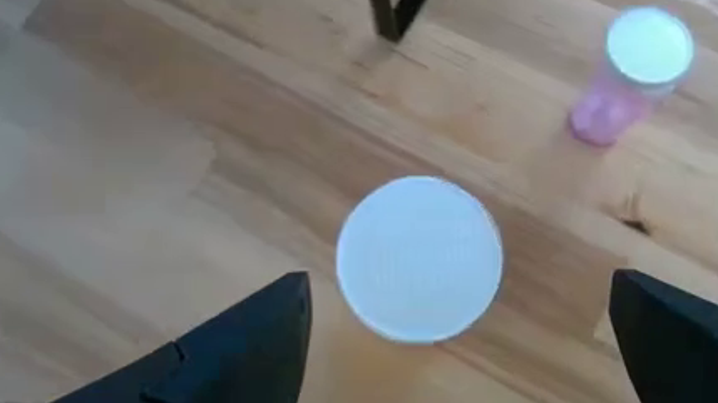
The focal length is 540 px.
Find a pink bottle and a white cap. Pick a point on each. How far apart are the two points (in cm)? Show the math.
Pink bottle: pixel (638, 74), depth ≈ 16.5 cm
White cap: pixel (419, 249), depth ≈ 14.2 cm
Offset across the image ≈ 8.5 cm
Depth offset = 16.5 − 14.2 = 2.3 cm
Total distance = √(offset across the image² + depth offset²) = √(8.5² + 2.3²) = 8.8 cm
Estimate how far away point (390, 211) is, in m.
0.144
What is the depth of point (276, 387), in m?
0.086
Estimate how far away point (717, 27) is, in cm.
24.3
